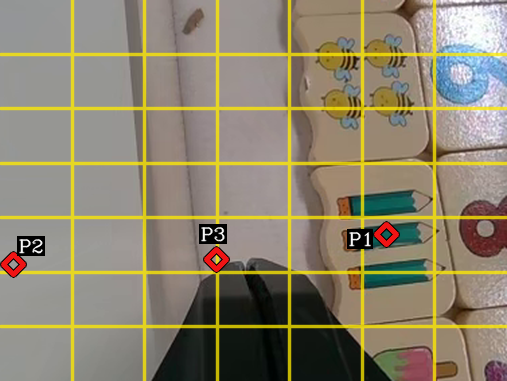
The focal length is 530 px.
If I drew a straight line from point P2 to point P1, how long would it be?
0.082 meters
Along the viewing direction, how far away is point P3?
0.116 meters
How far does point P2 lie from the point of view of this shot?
0.110 meters
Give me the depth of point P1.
0.120 meters
